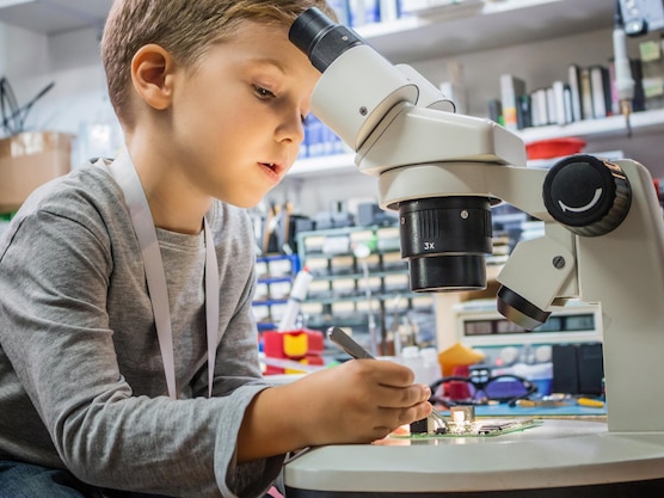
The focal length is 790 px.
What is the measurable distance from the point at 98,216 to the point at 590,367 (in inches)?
31.6

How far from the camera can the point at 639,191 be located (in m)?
0.53

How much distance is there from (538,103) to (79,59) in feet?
6.59

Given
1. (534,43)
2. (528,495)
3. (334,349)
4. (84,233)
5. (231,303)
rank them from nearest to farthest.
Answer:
(528,495) → (84,233) → (231,303) → (334,349) → (534,43)

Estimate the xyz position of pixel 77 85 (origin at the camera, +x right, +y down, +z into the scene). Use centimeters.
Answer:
(-110, -71, 340)

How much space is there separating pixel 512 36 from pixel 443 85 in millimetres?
299

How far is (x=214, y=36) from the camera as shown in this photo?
0.73 m

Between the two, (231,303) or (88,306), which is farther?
(231,303)

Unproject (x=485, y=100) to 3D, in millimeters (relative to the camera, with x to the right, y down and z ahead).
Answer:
(539, -520, 2778)

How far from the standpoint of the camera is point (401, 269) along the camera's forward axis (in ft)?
7.86

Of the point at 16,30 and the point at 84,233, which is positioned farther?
the point at 16,30

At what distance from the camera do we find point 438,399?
1.14 metres

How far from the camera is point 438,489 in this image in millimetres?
423

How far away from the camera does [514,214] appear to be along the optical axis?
2245 millimetres

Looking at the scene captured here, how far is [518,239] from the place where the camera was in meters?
2.23

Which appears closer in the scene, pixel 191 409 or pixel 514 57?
pixel 191 409

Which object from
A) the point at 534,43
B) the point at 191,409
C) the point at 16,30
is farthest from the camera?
the point at 16,30

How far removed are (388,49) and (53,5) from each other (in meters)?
1.38

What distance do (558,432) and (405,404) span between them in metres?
0.11

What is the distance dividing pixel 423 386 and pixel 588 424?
5.3 inches

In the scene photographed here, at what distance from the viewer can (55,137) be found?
2979mm

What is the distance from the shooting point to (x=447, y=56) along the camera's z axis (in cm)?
284

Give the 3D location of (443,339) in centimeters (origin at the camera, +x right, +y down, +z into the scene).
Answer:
(30, 24, 213)
